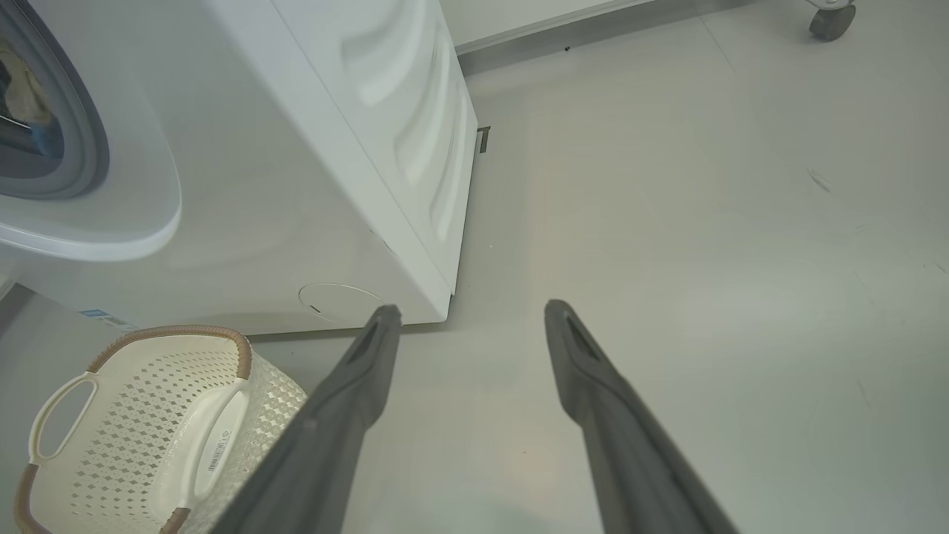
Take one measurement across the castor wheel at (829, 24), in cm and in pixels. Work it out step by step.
True size ~ 6.7 cm
Edges: (809, 27), (851, 21)
Size in the image = sqrt((851 - 809)**2 + (27 - 21)**2) = 42 px
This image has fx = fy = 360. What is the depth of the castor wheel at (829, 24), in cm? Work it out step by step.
Distance = focal length * true size / size in the image = 360 * 6.7 / 42 = 57.4 cm
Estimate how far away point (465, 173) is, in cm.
59.2
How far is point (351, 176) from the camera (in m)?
0.293
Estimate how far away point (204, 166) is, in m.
0.268
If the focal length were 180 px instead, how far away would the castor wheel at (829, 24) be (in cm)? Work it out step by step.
Distance = focal length * true size / size in the image = 180 * 6.7 / 42 = 28.7 cm
